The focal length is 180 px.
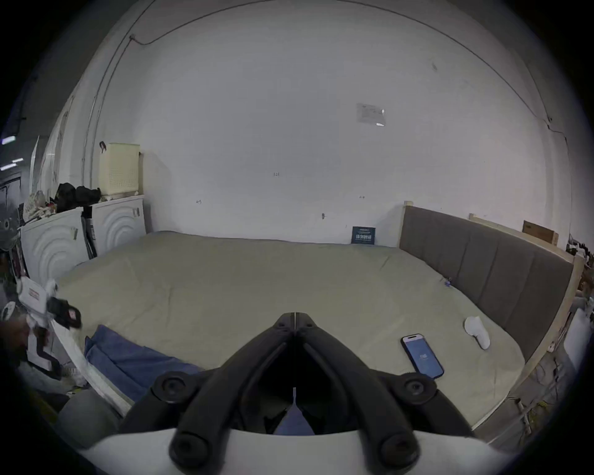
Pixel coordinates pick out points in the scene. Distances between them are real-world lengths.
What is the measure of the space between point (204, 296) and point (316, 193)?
951mm

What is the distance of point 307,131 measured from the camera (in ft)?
3.546

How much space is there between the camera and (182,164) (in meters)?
1.183

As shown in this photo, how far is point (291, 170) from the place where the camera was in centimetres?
116.0

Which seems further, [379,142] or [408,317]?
[379,142]

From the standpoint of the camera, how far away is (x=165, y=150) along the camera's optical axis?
1.153m

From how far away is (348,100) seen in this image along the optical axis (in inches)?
38.95

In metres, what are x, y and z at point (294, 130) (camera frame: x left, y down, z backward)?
(0.015, -0.751, -1.082)

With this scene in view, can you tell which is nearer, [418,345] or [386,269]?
[418,345]

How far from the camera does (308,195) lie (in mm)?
1199

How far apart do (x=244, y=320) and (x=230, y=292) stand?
151 millimetres

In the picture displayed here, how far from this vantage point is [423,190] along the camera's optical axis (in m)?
1.115

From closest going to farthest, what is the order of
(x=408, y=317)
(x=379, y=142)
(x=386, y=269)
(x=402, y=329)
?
(x=402, y=329), (x=408, y=317), (x=386, y=269), (x=379, y=142)

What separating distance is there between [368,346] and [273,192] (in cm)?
108.8

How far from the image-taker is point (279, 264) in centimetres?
82.2

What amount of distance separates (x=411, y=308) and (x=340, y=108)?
128.6 centimetres

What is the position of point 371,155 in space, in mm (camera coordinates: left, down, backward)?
(-525, -588, -1090)

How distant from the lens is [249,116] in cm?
106.5

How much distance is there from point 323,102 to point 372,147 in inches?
18.78

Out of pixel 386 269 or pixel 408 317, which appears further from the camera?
pixel 386 269

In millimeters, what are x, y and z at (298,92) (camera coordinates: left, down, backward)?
(-11, -1059, -997)

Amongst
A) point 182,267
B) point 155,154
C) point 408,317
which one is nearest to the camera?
point 408,317

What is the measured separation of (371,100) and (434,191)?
86.6cm
